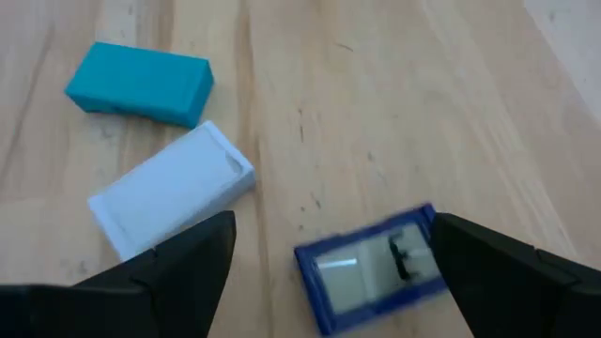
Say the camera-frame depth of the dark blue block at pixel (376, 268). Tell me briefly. 0.12 m from the camera.
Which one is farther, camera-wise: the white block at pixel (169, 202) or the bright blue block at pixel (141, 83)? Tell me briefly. The bright blue block, I'd say.
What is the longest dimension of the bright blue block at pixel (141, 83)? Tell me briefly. Around 0.06 m long.
